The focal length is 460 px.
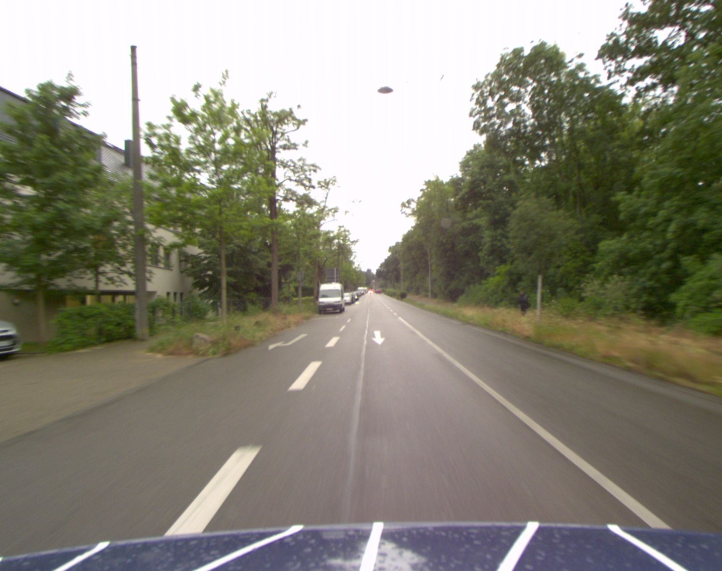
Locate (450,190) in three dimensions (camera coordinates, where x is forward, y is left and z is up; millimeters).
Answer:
(55763, -11078, 11520)

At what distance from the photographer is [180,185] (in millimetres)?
15913

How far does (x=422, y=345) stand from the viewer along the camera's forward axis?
1429 cm

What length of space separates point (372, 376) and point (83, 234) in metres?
10.3

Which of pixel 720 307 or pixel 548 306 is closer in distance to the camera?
pixel 720 307

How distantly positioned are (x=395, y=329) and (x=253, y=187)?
842 cm

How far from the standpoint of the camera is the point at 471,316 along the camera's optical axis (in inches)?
976

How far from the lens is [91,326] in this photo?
48.9ft

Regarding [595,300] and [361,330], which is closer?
[361,330]

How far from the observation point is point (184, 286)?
1284 inches

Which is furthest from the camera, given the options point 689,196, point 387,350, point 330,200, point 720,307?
point 330,200

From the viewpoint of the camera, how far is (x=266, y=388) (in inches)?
337

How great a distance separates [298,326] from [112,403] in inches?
657

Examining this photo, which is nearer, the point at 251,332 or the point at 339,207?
the point at 251,332

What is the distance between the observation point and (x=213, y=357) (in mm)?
12943

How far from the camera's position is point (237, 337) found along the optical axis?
1417cm

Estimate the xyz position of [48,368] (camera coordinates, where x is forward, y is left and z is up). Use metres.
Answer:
(11.61, 7.65, -2.05)

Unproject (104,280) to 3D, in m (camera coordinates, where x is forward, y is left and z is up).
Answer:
(22.82, 12.37, 0.21)

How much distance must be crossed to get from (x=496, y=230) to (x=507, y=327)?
23847mm

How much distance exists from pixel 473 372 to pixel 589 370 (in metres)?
2.64

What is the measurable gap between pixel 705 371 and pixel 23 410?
36.5 ft

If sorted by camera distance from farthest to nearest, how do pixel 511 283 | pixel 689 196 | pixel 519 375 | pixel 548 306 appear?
pixel 511 283, pixel 548 306, pixel 689 196, pixel 519 375

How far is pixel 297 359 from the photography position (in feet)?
39.4
